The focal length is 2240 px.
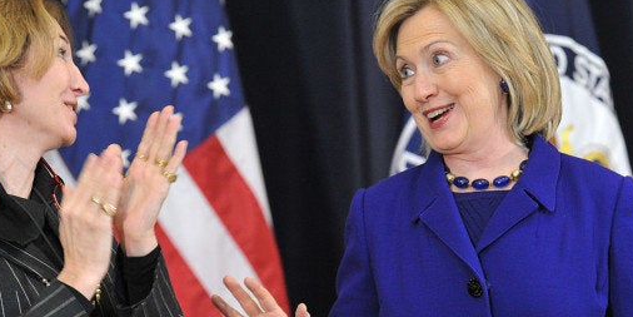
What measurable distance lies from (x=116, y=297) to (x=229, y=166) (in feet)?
6.36

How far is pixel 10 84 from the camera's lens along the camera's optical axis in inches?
172

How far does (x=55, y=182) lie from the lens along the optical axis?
468 cm

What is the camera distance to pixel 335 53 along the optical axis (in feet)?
21.2

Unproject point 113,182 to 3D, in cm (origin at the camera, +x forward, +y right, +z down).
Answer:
(403, -37, 4)

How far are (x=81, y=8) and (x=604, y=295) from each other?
220cm

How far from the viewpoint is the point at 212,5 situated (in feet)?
20.8

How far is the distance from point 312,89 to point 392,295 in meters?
2.00

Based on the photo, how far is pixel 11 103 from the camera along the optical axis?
14.4 feet

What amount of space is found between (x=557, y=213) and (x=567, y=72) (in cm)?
241

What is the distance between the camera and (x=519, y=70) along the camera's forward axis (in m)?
4.64

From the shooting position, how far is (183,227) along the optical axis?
6.28m

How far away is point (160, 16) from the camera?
6227 mm

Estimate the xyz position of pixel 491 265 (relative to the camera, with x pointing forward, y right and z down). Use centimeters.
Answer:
(441, 34, 21)

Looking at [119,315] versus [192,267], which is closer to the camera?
[119,315]

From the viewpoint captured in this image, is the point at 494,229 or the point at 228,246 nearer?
the point at 494,229

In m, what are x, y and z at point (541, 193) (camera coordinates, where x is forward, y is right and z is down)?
(4.51, 0.45, 0.07)

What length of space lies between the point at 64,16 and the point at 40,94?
1.29 ft

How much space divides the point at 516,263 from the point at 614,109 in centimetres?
275

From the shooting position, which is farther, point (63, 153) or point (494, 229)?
point (63, 153)

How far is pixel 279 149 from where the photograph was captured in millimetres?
6472
